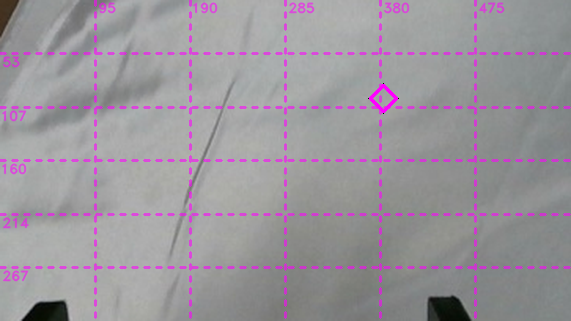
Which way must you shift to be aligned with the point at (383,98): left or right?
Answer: right
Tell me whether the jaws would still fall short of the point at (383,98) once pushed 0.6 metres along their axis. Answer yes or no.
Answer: no
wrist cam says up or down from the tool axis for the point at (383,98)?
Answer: up
